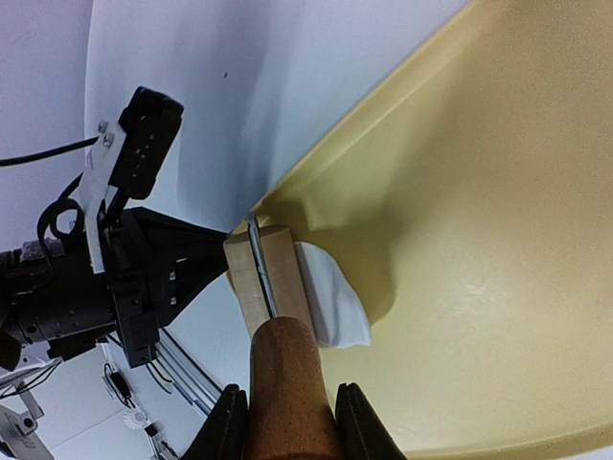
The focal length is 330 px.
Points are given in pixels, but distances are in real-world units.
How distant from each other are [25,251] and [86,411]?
1.636 m

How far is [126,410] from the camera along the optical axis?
0.723 metres

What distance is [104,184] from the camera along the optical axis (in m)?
0.139

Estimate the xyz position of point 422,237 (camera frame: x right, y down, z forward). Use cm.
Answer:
(5.7, 0.3, 14.7)

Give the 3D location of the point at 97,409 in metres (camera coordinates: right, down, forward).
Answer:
(-1.002, 0.883, 1.257)

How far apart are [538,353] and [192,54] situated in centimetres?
28.2

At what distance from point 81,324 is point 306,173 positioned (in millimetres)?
153

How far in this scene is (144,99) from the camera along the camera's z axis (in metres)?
0.133

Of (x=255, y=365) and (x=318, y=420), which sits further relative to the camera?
(x=255, y=365)

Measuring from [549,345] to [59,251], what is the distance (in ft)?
0.837

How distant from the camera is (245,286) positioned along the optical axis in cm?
17.7

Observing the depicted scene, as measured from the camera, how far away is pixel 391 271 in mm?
162

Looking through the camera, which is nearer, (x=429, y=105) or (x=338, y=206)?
(x=429, y=105)

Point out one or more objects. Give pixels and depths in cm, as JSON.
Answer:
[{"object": "dough", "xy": [337, 299], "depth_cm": 17.4}, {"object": "small roller", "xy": [268, 273], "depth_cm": 17.1}]

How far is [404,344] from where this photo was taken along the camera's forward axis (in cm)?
17.0

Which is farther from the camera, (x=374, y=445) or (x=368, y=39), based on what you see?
(x=368, y=39)

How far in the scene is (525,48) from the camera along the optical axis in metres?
0.093

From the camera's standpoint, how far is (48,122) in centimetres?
39.3
